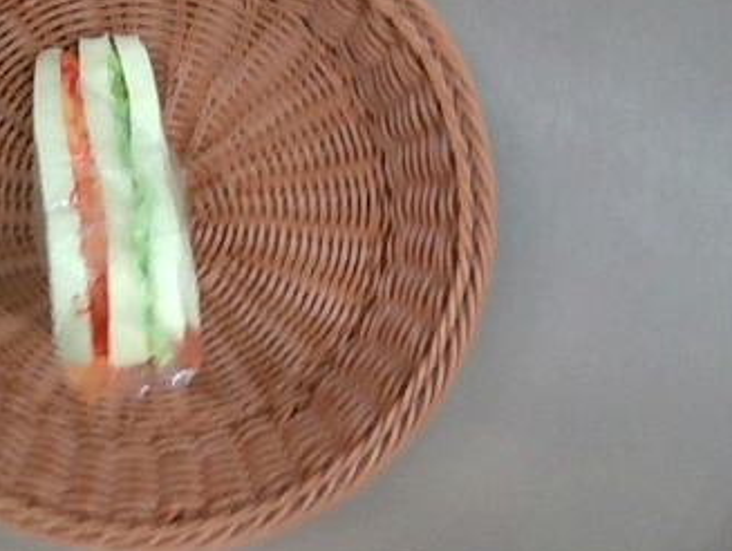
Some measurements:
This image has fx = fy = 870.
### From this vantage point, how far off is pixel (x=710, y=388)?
46.8 cm, roughly.

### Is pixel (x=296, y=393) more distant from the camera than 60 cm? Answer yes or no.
no

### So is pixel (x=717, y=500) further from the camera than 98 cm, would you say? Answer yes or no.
no

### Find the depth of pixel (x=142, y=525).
Pixel (x=142, y=525) sits about 38.3 cm away.

